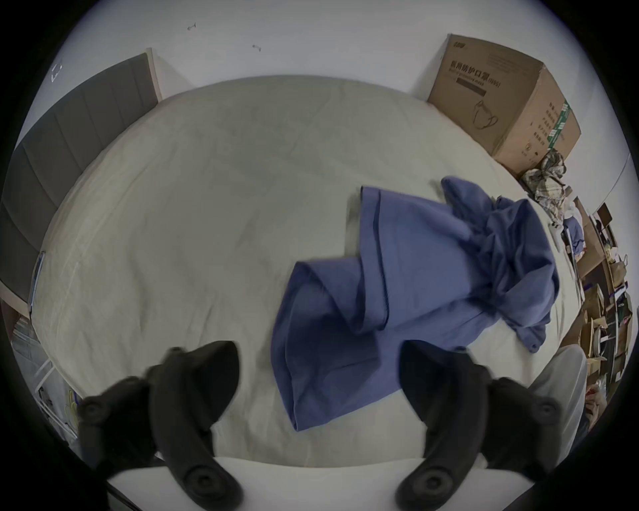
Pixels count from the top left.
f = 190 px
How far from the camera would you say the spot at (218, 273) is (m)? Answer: That's 0.144 m.
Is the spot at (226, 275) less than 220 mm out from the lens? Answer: yes
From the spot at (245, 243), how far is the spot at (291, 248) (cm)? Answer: My estimate is 4.2 cm.
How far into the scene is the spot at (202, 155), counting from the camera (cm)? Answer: Looks like 22.2 cm.
